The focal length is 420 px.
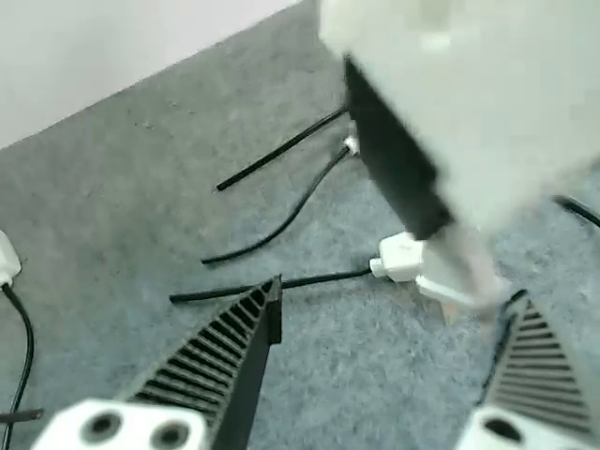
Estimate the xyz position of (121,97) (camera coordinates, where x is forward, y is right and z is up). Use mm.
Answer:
(406, -170, 122)

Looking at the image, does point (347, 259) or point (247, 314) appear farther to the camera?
point (347, 259)

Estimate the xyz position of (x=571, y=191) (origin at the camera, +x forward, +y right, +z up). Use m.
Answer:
(0.244, 0.156, 0.019)

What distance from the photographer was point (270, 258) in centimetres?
26.8

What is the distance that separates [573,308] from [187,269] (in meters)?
0.220

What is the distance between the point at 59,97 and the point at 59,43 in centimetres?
5.0

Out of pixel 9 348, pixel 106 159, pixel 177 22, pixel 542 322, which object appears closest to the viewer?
pixel 542 322

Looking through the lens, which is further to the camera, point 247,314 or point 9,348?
point 9,348

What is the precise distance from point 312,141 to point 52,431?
0.881 feet

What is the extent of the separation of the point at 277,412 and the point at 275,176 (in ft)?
0.517

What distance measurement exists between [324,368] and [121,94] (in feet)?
1.088

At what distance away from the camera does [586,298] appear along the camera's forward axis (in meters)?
0.211

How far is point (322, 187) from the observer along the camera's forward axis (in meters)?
0.289

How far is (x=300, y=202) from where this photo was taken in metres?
0.283

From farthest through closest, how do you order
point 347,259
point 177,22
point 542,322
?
point 177,22, point 347,259, point 542,322

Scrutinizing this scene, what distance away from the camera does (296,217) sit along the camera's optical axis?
28.0 cm

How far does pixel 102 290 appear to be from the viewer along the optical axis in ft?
0.938

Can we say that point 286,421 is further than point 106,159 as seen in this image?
No

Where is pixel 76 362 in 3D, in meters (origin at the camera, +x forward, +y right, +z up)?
(0.261, -0.137, -0.084)

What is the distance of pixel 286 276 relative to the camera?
259 mm

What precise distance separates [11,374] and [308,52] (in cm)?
33.0

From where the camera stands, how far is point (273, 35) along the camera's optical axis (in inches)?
15.88

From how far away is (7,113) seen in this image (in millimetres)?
390
